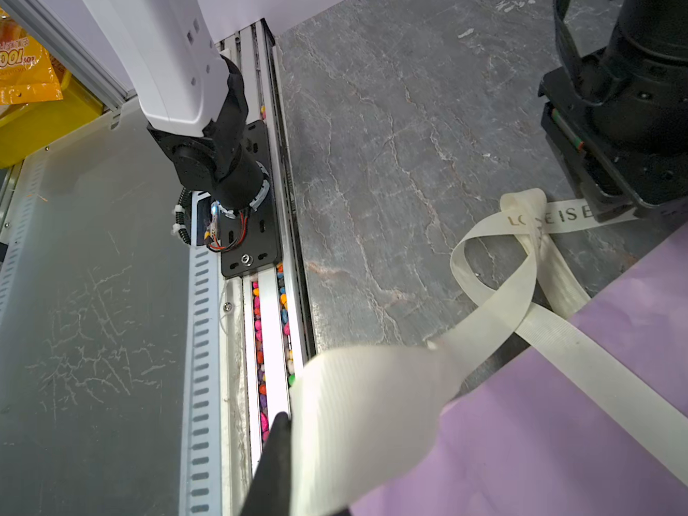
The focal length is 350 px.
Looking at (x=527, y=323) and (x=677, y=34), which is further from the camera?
(x=527, y=323)

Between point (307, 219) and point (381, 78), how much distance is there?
18.8cm

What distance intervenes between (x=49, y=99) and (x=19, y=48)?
76 millimetres

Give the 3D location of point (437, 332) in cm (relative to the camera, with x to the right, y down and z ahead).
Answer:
(7.2, 5.5, 30.0)

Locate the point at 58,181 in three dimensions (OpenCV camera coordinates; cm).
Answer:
(-49.4, -12.3, 53.3)

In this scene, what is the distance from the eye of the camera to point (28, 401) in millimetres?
386

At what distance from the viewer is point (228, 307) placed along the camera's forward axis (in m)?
0.355

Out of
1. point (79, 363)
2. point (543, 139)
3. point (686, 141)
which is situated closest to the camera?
point (686, 141)

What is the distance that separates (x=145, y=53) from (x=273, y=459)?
0.243 meters

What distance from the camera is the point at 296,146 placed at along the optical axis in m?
0.416

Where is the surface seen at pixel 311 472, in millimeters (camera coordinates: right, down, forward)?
(-7, 41, 74)

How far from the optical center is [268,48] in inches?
20.37

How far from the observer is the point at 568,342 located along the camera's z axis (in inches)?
9.65

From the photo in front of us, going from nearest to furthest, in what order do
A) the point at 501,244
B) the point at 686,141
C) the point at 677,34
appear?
1. the point at 677,34
2. the point at 686,141
3. the point at 501,244

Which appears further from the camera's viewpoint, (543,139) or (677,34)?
(543,139)

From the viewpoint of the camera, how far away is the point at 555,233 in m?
0.305

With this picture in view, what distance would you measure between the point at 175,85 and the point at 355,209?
0.199 meters

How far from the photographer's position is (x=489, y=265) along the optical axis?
0.309 meters

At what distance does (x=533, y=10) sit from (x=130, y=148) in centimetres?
56.0

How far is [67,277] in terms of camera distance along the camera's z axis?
17.43 inches

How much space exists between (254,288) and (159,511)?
0.202 meters

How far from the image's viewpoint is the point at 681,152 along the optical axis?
20.9cm

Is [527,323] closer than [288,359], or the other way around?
[527,323]
